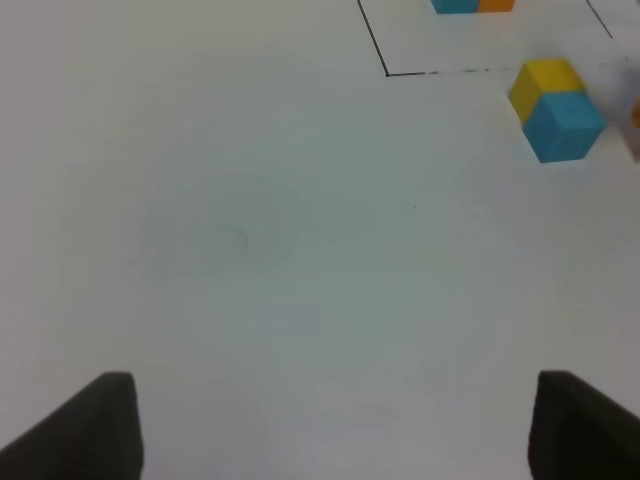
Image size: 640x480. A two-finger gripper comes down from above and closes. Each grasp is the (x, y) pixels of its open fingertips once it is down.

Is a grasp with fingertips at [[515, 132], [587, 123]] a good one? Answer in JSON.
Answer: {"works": true}

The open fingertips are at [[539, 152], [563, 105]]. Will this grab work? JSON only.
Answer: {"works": false, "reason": "too_narrow"}

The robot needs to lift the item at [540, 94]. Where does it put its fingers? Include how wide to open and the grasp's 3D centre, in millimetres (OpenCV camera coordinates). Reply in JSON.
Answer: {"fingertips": [[503, 121], [603, 139]], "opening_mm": 82, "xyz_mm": [185, -92, 496]}

